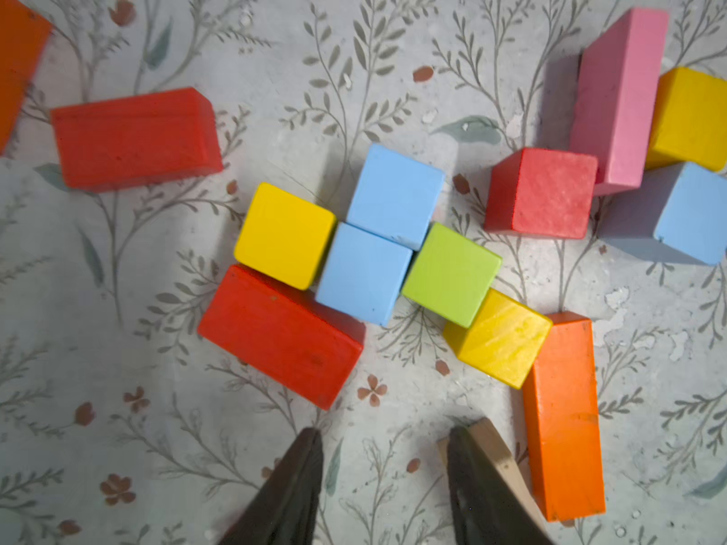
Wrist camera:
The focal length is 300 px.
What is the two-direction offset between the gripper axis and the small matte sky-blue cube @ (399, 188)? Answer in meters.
Go 0.003m right and 0.062m up.

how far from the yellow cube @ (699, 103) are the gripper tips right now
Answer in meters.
That's about 0.160m.

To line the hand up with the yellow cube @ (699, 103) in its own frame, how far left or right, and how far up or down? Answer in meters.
Go 0.116m right and 0.089m up.

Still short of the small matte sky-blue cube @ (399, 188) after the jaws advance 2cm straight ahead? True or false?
true

